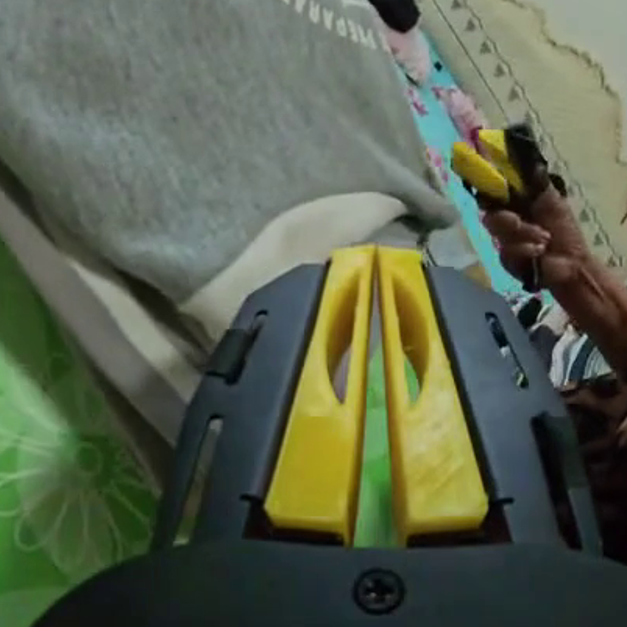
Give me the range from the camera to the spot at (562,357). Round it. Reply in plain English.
It's about 1.0 m away.

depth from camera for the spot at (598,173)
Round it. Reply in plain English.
Looks like 2.2 m.

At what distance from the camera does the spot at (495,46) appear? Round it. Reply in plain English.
The camera is 2.3 m from the spot at (495,46).

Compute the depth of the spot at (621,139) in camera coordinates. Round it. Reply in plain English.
The depth is 2.1 m.

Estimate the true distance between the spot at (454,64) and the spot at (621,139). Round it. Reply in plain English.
Around 1.2 m, point to point.

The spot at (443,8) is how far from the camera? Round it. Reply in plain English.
2.4 m from the camera.

